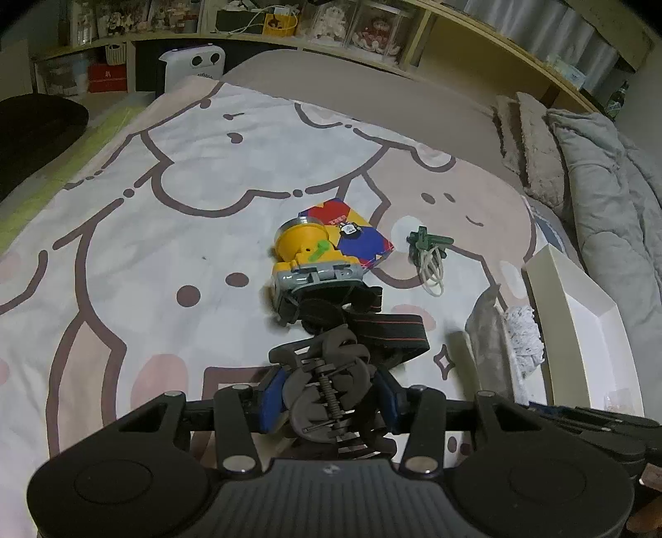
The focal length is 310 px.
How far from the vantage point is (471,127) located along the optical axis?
720mm

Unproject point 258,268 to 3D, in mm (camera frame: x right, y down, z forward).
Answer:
(-65, -30, 274)

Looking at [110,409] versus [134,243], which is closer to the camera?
[110,409]

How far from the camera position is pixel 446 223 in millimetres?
399

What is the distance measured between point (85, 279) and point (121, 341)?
0.073 meters

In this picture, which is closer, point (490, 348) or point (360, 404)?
point (360, 404)

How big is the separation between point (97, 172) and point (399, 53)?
3.259 ft

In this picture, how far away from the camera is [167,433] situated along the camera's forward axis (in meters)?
0.069

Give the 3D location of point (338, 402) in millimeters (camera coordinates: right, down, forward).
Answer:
(4, 47, 141)

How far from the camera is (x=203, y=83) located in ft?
1.320

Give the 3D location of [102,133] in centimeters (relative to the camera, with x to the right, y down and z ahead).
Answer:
(-56.8, -42.0, 52.6)

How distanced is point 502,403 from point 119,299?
26.1cm

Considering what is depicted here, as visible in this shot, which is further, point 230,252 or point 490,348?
point 230,252

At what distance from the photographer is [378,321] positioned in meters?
0.227

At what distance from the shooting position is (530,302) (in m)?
0.365

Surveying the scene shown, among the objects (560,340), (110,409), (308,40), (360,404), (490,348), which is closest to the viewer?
(360,404)

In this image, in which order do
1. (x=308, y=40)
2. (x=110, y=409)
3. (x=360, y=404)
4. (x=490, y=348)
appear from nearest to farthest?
1. (x=360, y=404)
2. (x=110, y=409)
3. (x=490, y=348)
4. (x=308, y=40)

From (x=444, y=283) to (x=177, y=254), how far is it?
0.283 metres

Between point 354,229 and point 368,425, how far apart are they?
0.225 meters

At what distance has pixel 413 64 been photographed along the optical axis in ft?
3.058

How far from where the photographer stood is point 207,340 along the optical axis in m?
0.224

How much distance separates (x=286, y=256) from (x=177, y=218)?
12.1 cm

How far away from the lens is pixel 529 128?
0.630 m
